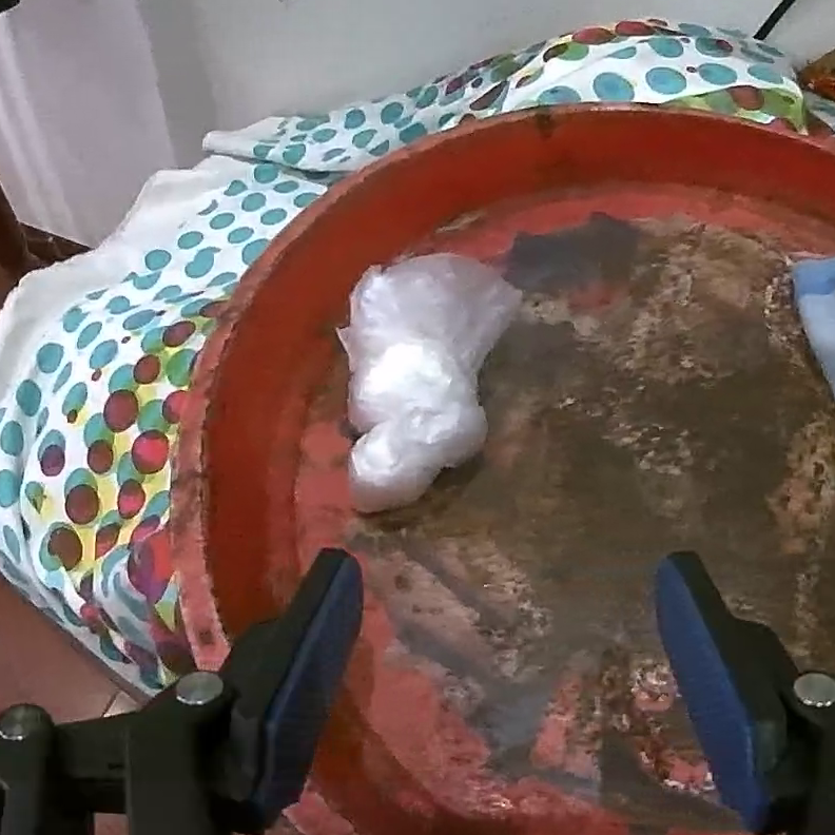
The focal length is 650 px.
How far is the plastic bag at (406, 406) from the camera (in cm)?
18.0
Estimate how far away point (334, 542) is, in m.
0.174
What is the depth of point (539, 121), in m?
0.261
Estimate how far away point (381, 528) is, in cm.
17.8
